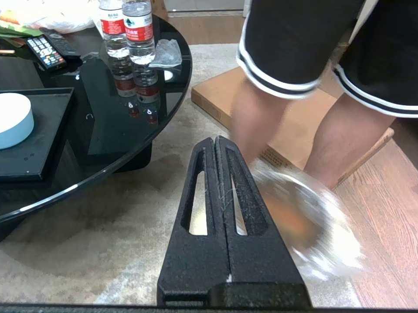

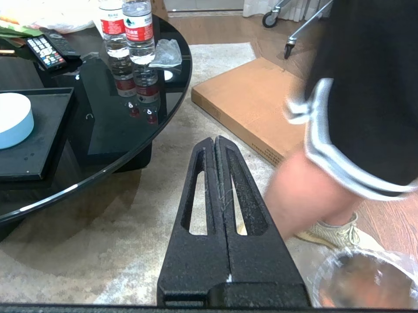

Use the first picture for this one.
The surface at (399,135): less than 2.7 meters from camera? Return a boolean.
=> True
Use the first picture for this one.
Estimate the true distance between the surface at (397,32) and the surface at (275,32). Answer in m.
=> Roughly 0.179 meters.
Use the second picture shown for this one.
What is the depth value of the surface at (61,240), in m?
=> That's 0.811 meters.
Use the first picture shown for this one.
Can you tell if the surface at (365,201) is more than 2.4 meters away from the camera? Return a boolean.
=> False
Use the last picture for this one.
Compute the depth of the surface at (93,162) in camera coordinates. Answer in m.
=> 0.489 meters or so.
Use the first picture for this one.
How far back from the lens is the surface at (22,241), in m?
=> Depth: 0.801 meters.
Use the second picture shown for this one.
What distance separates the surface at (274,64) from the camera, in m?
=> It's roughly 1.395 meters from the lens.
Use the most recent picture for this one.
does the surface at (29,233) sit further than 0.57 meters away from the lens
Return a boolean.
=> True
